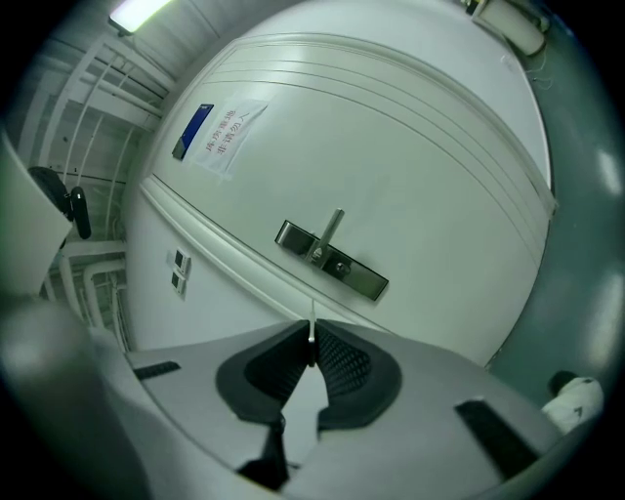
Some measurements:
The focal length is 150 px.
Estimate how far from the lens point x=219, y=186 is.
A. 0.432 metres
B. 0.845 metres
A. 0.432 metres
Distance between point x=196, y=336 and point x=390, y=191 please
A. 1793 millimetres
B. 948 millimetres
B. 948 millimetres
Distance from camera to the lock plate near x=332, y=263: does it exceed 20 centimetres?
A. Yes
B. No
A. Yes
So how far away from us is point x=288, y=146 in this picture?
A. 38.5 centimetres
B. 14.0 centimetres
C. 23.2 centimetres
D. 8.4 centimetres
A. 38.5 centimetres
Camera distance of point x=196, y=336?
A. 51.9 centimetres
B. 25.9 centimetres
A. 51.9 centimetres
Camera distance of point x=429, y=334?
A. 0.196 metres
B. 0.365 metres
B. 0.365 metres
